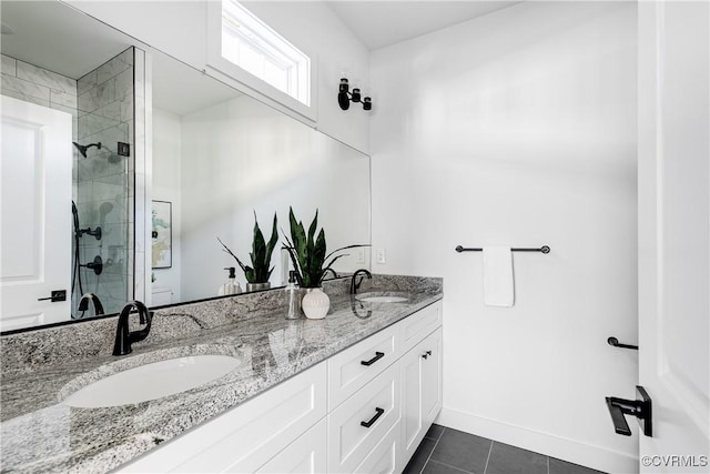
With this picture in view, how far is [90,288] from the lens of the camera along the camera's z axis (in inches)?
37.8

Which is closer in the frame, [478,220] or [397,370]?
[397,370]

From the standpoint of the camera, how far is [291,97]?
5.77 ft

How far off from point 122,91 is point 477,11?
2.09 metres

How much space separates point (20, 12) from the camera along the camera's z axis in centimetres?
85

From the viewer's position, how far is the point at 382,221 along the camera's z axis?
2.45 meters

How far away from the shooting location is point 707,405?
1.26ft

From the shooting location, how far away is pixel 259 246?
158 centimetres

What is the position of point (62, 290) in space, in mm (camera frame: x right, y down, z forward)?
(-813, 148, 911)

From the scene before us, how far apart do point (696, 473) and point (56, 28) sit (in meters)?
1.61

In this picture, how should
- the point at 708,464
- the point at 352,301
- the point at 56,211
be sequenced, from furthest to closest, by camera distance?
the point at 352,301
the point at 56,211
the point at 708,464

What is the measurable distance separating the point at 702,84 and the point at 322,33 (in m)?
2.04

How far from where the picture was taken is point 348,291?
2.31 metres

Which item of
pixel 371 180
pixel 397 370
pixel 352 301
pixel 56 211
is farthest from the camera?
pixel 371 180

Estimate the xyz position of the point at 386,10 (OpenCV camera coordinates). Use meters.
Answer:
(0.20, -1.46, 2.11)

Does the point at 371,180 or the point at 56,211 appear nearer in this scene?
the point at 56,211

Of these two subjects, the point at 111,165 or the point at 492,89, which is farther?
the point at 492,89

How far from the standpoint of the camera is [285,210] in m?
1.77

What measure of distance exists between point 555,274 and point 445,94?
1.34 m

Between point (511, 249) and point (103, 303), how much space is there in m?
1.96

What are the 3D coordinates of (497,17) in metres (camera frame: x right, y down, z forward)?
(0.91, -1.40, 2.08)

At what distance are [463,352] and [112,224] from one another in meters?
1.99

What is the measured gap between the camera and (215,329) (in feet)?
4.21
